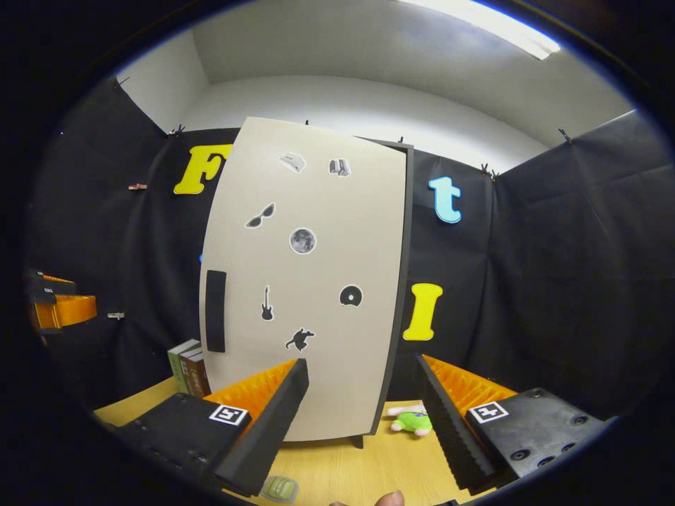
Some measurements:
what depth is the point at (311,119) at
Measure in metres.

The point at (311,119) sits about 1.072 m away.

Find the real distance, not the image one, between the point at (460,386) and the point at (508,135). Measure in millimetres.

Roughly 2649 mm in a straight line.

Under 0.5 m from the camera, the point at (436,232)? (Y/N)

N

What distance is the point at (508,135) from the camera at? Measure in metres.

About 1.521 m.

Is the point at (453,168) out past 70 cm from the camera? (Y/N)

Y

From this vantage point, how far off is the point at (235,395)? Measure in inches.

Estimated at 3.3 in.

